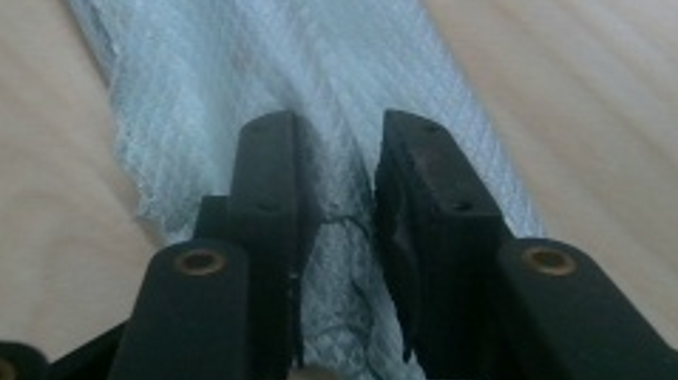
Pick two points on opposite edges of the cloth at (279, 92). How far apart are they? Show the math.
Actual span ≈ 6.3 cm
Edge pixels: (128, 175), (427, 12)
Span in pixels = √((427 − 128)² + (175 − 12)²) = 341 px
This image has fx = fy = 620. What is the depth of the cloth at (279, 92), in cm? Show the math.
Depth = focal length × actual span / span in pixels = 620 × 6.3 / 341 = 11.5 cm
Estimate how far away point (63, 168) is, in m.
0.118
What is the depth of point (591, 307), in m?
0.062
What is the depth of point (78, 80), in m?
0.122
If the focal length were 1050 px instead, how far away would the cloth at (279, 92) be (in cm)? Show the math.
Depth = focal length × actual span / span in pixels = 1050 × 6.3 / 341 = 19.4 cm
